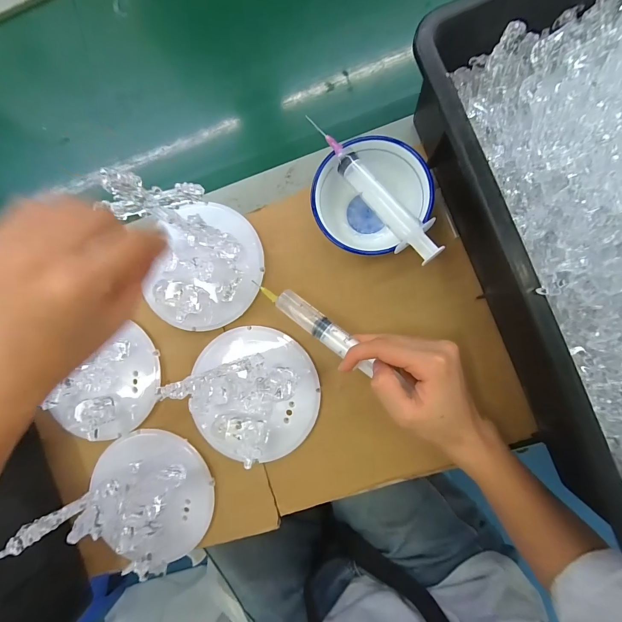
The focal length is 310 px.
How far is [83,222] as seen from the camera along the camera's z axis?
15.5cm

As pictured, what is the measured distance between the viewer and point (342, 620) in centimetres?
37.7

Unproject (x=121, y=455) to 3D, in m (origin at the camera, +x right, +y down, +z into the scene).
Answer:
(-0.196, 0.149, 0.324)

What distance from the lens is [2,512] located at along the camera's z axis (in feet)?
0.978

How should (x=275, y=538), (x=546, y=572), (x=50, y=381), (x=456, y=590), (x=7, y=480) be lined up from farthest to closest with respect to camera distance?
(x=275, y=538) → (x=456, y=590) → (x=7, y=480) → (x=546, y=572) → (x=50, y=381)

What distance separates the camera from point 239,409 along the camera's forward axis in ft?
1.019

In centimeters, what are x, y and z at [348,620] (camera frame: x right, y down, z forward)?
(4.5, 36.5, 37.0)

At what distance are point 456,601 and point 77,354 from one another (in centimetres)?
45.2

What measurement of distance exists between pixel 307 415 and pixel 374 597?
0.257 m

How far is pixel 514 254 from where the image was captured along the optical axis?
214mm

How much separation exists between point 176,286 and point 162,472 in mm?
186

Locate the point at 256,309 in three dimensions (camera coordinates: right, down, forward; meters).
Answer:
(-0.055, -0.002, 0.318)

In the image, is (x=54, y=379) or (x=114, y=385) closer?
(x=54, y=379)

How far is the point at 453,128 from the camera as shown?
0.224 meters

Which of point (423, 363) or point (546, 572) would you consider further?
point (546, 572)

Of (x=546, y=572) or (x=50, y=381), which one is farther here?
(x=546, y=572)

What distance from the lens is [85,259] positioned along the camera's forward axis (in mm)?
157

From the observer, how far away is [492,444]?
0.245 meters

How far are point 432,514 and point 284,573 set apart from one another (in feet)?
0.669

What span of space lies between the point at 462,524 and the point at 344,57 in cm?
108.3

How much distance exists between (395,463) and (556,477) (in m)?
0.140

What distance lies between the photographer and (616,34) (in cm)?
21.8

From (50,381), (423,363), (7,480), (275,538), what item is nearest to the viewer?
(50,381)
